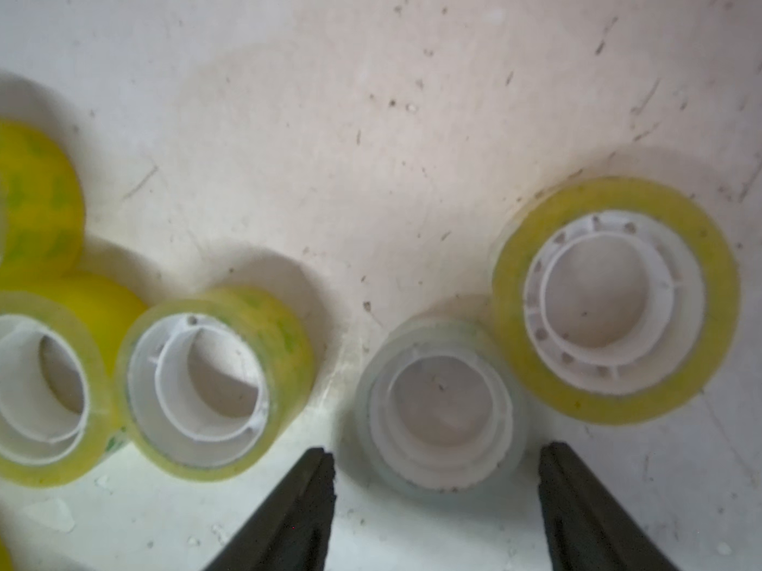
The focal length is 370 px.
I can touch the white core near (21,374) with my fingertips by moving 0.114m to the left, 0.016m up and 0.013m forward.
The approach-axis offset between the TCP and the yellow-green tape roll near (213,387) is 0.012m.
The gripper is lined up with the yellow-green tape roll near (213,387) once it moves 0.062m to the left and 0.012m up.
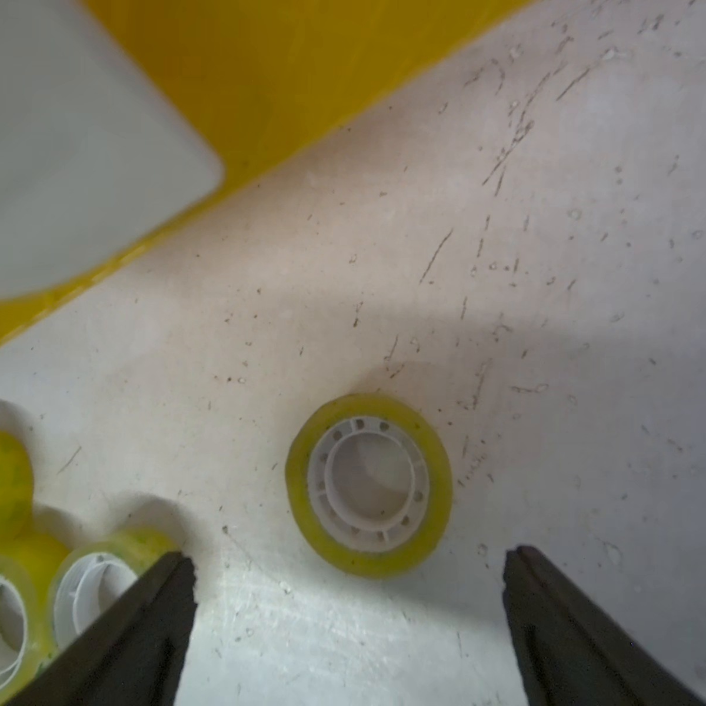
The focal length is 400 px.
The approach-axis offset between the TCP and the yellow-green tape roll near (369,483) is 0.035m.
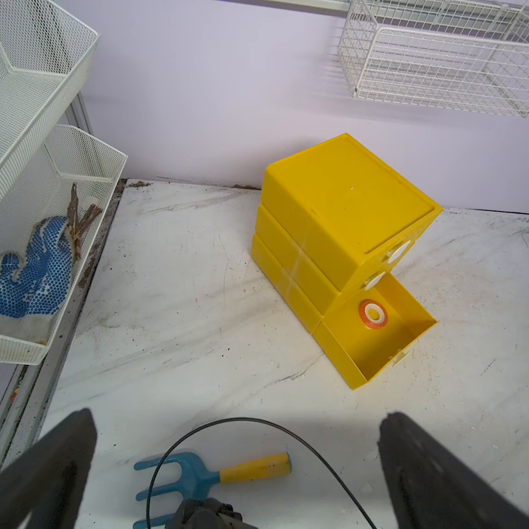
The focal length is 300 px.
The approach-axis offset between the TCP and the matt yellow plastic drawer near (352,212) is 0.344m.
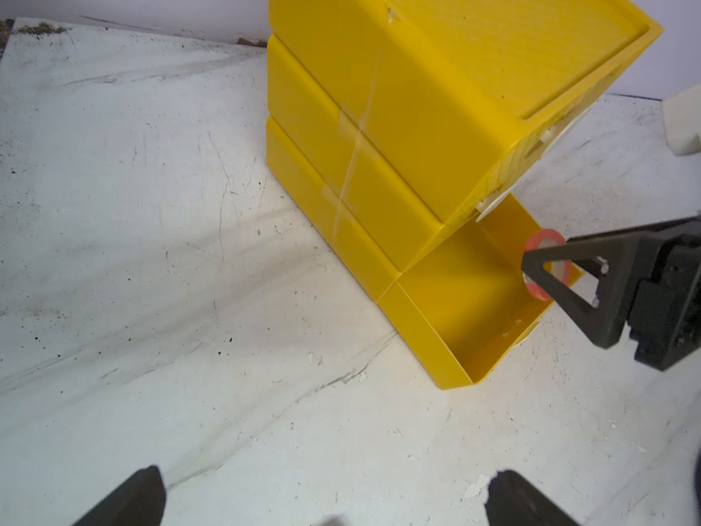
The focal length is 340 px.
The approach-axis offset between the TCP and the matt yellow plastic drawer near (460,82) is 0.141m.
